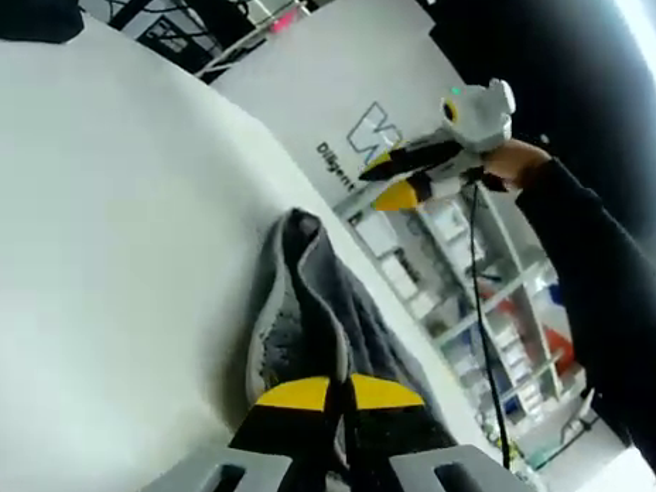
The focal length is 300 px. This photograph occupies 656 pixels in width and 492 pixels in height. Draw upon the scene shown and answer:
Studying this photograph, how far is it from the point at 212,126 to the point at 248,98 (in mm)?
2552

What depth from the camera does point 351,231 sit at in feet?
7.97

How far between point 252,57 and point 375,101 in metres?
1.25

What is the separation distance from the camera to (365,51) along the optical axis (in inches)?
95.33

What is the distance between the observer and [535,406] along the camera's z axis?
3.16 meters

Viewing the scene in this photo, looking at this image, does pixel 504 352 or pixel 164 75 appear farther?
pixel 504 352

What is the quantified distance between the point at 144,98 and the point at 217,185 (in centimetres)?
9.9

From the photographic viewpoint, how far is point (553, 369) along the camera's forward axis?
9.550 ft

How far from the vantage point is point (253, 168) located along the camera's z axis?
386 mm

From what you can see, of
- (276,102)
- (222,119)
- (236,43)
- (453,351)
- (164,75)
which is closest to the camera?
(164,75)

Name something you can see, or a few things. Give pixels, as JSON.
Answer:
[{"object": "white bench", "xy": [62, 218]}]

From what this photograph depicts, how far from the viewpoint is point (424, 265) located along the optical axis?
3117 millimetres

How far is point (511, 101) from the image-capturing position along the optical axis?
0.800 ft

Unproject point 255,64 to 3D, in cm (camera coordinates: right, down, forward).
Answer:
(-68.9, -168.7, 236.9)

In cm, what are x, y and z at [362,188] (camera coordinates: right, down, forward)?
(33.5, -55.6, 286.9)

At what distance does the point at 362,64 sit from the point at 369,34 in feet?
1.10

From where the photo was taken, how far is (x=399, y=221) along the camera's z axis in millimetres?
2966

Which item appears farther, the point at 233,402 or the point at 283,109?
the point at 283,109
